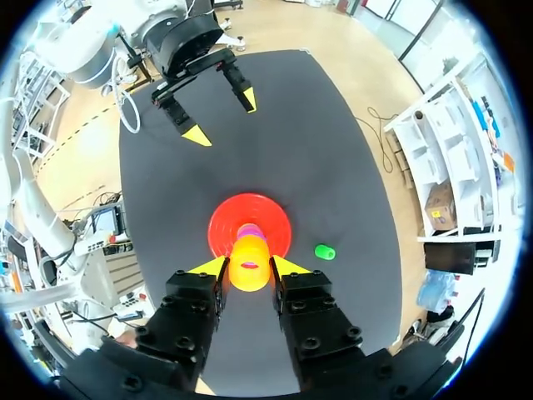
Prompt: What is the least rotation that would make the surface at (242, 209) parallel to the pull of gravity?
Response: 86°

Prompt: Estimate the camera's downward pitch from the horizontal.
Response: 81°

